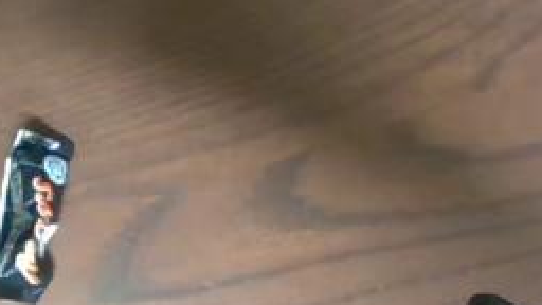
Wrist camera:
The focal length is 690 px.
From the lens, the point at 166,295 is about 35 centimeters away.
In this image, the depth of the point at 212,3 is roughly 38 centimeters.
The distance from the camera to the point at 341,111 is 39 centimeters.
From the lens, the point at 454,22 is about 41 centimeters away.
